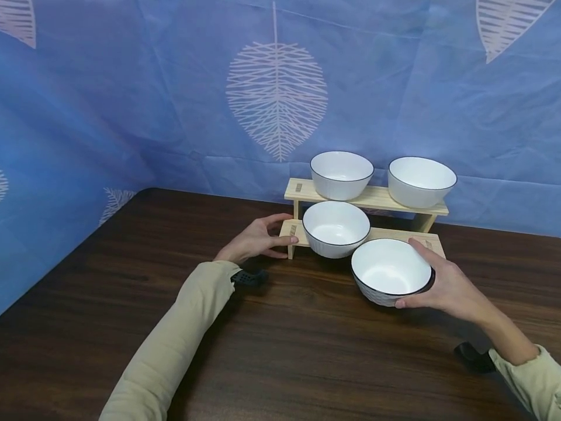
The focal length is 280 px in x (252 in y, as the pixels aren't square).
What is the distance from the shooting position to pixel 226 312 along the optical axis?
44.9cm

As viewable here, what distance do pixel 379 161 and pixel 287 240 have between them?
244 millimetres

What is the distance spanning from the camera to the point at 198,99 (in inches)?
18.70

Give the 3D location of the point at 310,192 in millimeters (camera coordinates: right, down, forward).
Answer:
(57, -37, 523)

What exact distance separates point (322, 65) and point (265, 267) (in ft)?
1.263

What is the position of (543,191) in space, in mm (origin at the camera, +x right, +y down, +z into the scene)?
(495, -40, 478)

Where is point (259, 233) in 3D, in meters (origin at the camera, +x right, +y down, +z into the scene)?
(-0.035, 0.044, 0.482)

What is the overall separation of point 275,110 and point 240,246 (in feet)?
0.851

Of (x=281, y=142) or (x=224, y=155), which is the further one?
(x=224, y=155)

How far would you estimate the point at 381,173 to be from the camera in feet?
1.774

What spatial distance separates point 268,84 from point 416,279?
409 mm

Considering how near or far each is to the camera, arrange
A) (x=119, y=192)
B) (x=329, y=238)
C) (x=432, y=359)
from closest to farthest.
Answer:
(x=432, y=359) < (x=329, y=238) < (x=119, y=192)

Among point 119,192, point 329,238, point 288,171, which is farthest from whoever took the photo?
point 119,192

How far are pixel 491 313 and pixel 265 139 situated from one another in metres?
0.451

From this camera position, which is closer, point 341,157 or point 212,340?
point 212,340

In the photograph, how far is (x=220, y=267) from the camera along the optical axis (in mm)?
417

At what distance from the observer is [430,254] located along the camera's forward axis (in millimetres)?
378

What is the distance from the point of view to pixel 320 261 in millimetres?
525

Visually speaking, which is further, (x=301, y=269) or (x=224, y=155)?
(x=224, y=155)

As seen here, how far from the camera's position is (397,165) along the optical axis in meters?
0.474

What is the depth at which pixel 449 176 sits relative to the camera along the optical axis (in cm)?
44.6

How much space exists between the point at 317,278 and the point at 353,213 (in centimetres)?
14.4

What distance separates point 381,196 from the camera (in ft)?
1.645
